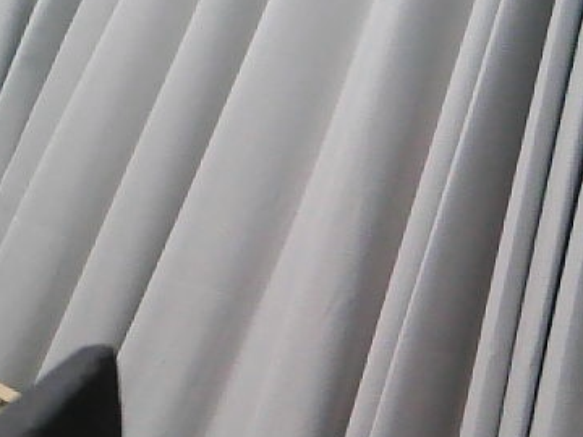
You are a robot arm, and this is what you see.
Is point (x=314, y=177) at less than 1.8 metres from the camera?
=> Yes
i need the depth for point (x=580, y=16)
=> 0.715 metres
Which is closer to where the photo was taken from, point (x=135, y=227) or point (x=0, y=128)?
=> Point (x=135, y=227)
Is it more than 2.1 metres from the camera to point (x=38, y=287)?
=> No
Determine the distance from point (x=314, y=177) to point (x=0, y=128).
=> 0.590 metres
